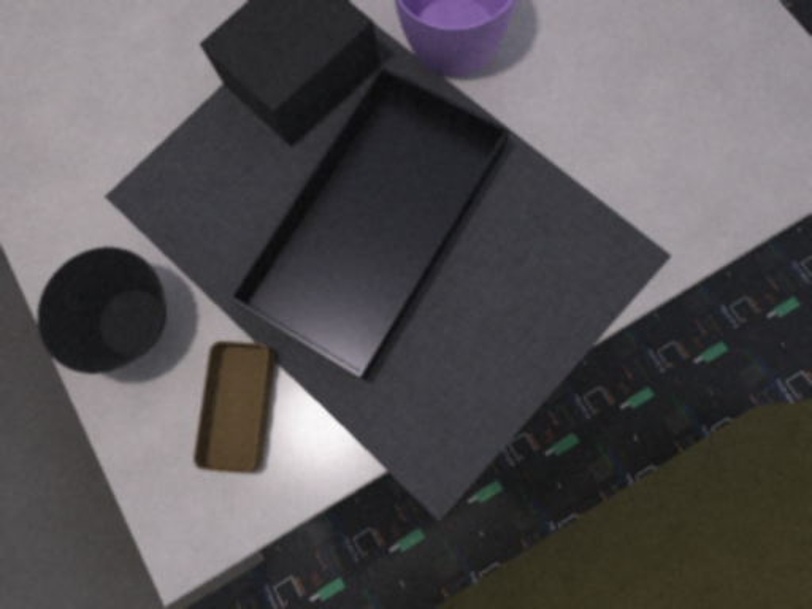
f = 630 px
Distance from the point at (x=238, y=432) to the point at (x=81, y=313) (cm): 21.5
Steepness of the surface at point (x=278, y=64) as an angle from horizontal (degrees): 0
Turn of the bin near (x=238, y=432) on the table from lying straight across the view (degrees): 85
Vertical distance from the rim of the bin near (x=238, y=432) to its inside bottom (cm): 2.6
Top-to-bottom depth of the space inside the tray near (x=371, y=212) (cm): 3.8
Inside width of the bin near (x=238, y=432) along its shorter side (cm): 5.9
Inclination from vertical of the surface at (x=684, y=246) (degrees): 90
